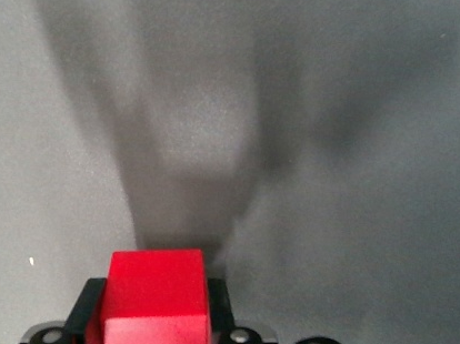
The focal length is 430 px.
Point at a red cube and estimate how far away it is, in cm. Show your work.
Location: (156, 316)
Endpoints: (101, 321), (209, 318)
Size in pixels = sqrt((209 - 101)**2 + (321 - 318)**2) = 108 px
Real size ~ 3.4 cm
Depth = focal length * real size / size in pixels = 430 * 3.4 / 108 = 13.5 cm
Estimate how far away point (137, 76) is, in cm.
15.2
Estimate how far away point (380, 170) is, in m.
0.161
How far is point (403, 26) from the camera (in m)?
0.137
